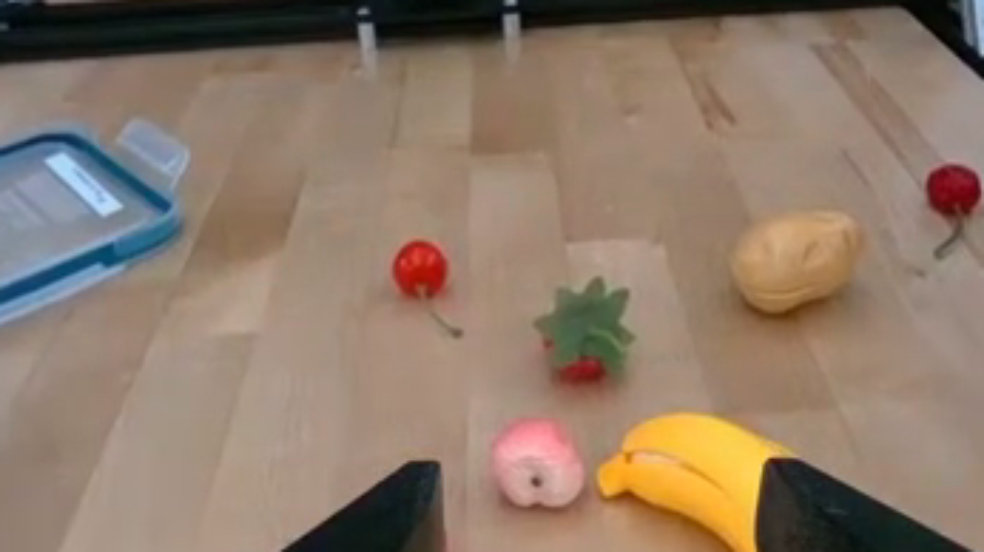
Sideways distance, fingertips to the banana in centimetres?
right 4.4 centimeters

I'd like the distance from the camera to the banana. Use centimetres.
29.5 centimeters

